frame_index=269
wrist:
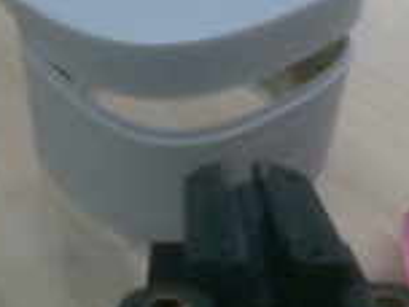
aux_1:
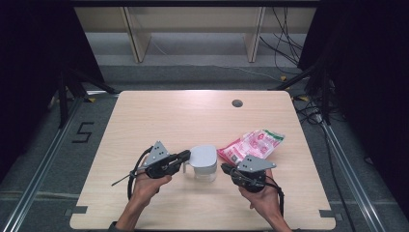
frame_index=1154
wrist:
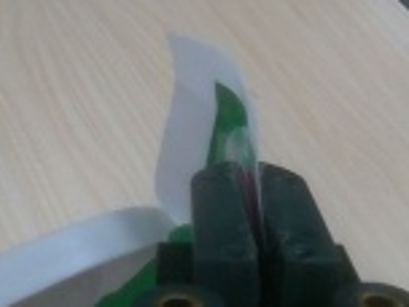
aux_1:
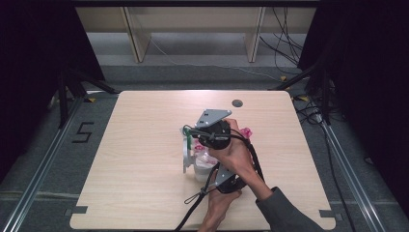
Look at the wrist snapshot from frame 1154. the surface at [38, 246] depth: 120 mm
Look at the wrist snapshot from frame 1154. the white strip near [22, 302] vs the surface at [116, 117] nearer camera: the white strip near [22, 302]
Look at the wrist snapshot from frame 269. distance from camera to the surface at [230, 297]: 75 mm
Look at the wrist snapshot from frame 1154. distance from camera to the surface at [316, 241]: 82 mm
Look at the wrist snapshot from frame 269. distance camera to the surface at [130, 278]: 215 mm
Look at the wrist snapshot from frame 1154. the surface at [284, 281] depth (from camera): 77 mm
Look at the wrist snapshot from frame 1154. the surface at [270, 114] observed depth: 416 mm
